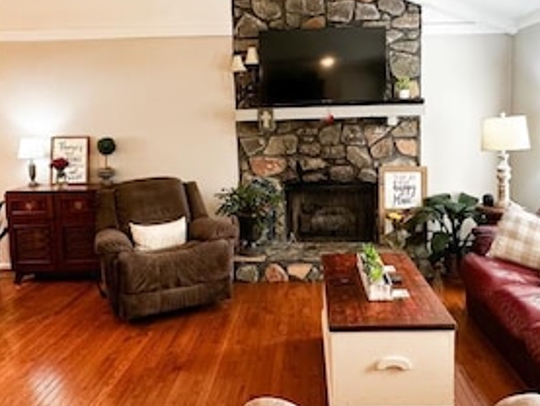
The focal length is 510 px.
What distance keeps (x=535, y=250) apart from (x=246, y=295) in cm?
228

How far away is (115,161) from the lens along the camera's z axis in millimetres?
5281

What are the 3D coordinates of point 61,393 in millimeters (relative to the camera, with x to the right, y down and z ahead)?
(-1133, 1027, 3015)

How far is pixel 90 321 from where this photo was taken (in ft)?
13.3

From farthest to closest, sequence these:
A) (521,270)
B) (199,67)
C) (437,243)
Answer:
1. (199,67)
2. (437,243)
3. (521,270)

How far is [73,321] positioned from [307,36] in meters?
3.11

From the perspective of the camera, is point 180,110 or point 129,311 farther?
point 180,110

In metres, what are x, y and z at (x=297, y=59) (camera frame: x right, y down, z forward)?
(0.27, -1.36, 4.72)

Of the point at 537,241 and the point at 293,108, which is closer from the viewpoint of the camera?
the point at 537,241

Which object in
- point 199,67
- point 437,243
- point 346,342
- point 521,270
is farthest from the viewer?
point 199,67

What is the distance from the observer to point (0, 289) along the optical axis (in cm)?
489

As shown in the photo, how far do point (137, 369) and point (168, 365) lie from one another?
7.2 inches

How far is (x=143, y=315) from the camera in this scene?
393 cm

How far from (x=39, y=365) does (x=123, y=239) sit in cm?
111

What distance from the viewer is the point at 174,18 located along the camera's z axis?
196 inches

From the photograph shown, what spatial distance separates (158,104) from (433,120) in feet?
9.02

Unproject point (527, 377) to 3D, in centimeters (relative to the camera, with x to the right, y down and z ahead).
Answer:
(137, 91, 271)

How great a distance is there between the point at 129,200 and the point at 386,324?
9.17 feet

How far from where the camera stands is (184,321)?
3962mm

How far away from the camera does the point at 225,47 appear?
499 centimetres

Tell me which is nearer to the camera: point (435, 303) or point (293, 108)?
point (435, 303)

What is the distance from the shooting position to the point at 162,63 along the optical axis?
5.08 m

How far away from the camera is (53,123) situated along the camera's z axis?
207 inches
